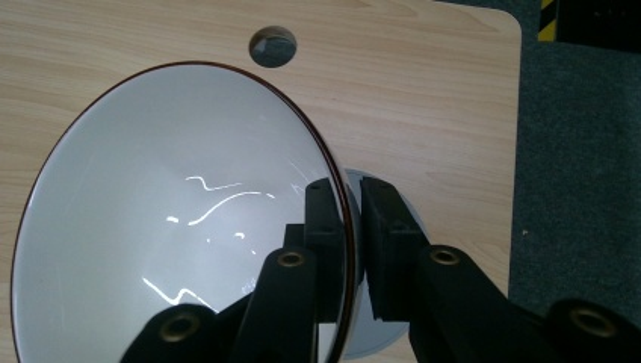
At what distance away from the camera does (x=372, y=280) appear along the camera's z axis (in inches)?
3.33

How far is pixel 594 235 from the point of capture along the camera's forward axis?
2.802 ft

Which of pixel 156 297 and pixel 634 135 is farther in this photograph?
pixel 634 135

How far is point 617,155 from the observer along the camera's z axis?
905mm

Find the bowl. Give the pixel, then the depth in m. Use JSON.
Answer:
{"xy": [174, 227], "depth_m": 0.169}

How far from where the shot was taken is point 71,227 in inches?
6.07

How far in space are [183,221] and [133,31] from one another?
274mm

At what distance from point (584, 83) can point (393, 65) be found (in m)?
0.959

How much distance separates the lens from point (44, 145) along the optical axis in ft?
1.022

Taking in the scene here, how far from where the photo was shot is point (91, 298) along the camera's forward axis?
0.509 ft

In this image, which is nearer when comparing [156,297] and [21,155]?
[156,297]

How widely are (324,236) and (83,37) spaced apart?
394mm

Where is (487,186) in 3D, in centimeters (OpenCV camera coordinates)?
(15.3, 0.4, 29.8)

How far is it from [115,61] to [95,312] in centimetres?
27.5

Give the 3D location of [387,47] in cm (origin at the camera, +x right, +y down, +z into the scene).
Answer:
(7.0, -13.7, 33.3)

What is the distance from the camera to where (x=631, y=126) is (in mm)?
925

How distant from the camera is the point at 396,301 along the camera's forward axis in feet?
0.256

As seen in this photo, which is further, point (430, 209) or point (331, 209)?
point (430, 209)
